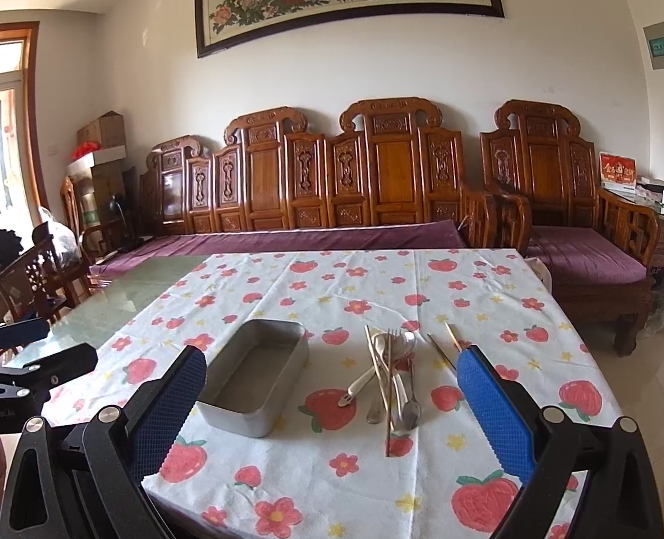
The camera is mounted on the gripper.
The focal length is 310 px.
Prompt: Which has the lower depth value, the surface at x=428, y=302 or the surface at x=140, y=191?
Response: surface at x=428, y=302

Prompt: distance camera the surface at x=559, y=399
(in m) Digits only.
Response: 0.330

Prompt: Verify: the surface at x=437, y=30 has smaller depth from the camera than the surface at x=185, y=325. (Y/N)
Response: N.

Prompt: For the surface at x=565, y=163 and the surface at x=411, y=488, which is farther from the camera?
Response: surface at x=565, y=163

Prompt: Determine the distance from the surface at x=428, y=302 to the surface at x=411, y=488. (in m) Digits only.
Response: 0.412

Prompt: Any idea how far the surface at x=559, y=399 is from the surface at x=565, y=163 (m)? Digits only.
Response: 1.423

